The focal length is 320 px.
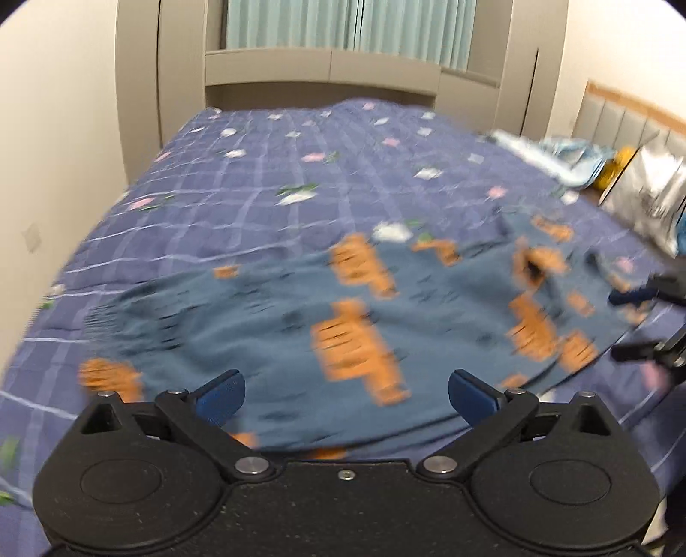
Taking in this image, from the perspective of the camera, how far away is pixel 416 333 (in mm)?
268

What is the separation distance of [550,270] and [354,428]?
0.960ft

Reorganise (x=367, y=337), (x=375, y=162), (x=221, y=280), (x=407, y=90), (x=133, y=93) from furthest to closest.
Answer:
(x=407, y=90) > (x=133, y=93) > (x=375, y=162) > (x=221, y=280) > (x=367, y=337)

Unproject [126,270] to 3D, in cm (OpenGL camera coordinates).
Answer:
(-24.0, 2.7, -28.9)

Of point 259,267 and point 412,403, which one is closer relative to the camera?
point 412,403

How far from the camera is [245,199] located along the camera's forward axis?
0.448m

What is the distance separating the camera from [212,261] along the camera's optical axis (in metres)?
0.317

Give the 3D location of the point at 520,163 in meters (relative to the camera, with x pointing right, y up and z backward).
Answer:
(0.491, 0.373, -0.761)

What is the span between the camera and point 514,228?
1.395 ft

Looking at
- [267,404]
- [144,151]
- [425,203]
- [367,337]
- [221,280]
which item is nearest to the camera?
[267,404]

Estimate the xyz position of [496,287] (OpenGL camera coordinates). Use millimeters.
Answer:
(157, 8, -312)

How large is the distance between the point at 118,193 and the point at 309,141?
1550 mm

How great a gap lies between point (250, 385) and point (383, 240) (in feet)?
0.777

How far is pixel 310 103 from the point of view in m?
1.766

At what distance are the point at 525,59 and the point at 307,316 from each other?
8.383ft

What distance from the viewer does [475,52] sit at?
1856mm

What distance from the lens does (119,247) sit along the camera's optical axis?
1.050ft

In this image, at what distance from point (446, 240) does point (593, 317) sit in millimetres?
215

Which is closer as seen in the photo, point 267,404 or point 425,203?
point 267,404

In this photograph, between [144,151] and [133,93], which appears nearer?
[133,93]

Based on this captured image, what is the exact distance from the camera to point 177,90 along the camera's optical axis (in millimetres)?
1381

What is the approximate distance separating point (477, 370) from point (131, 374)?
0.272m

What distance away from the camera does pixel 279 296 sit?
0.936 ft
